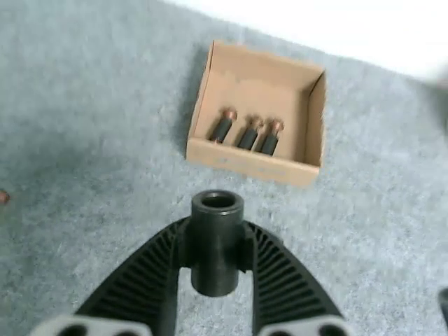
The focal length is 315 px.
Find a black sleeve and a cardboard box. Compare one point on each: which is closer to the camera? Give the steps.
Black sleeve: at (216, 241), depth ≈ 10.6 cm
Cardboard box: at (308, 112), depth ≈ 43.9 cm
Depths: 10.6 < 43.9
Answer: black sleeve
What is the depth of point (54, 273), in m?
0.31
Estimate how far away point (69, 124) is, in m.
0.38
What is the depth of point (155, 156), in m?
0.38
